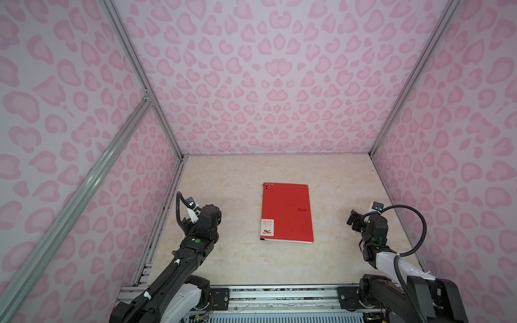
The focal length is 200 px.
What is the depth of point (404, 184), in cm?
100.2
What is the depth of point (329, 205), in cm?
101.8
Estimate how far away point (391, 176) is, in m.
1.108
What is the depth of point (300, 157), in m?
1.223
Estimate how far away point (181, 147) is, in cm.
122.8
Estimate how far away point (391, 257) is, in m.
0.584
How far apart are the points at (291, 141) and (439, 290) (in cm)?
90.6
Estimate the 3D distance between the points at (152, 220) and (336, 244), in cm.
88.8
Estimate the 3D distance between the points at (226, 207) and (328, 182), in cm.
55.9
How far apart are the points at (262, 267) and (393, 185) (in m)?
0.813
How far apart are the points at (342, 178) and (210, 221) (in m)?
0.787
